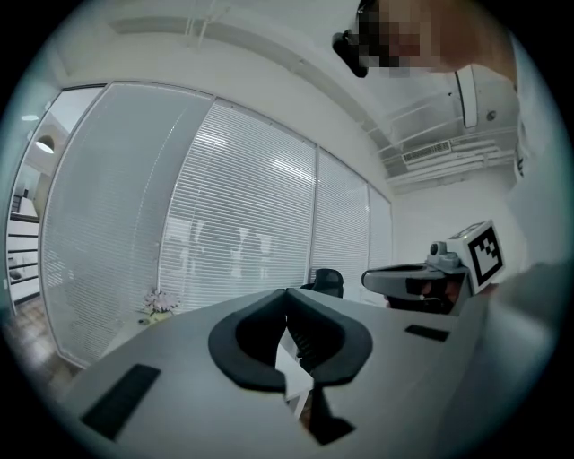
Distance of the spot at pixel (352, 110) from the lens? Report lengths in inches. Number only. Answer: 71.1
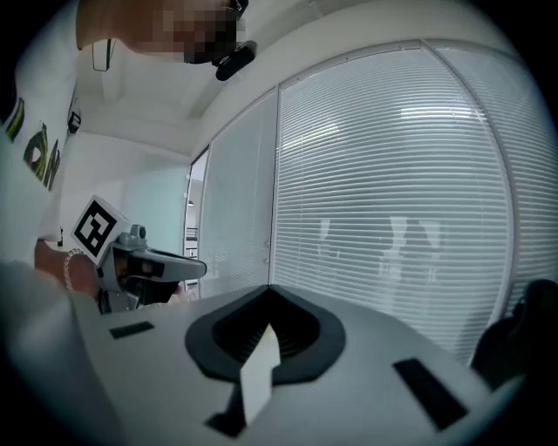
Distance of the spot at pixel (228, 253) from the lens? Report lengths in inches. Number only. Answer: 38.9
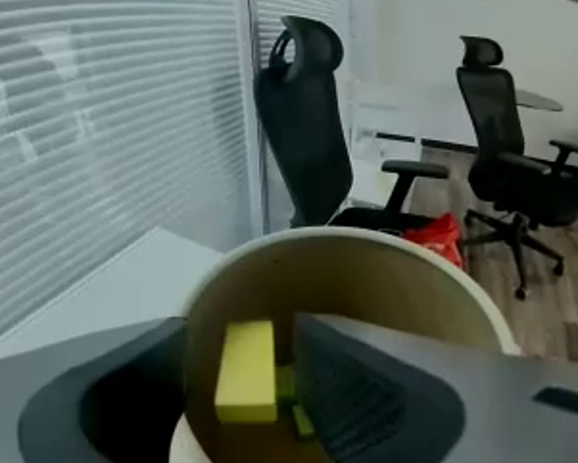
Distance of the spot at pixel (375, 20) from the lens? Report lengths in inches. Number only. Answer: 77.0
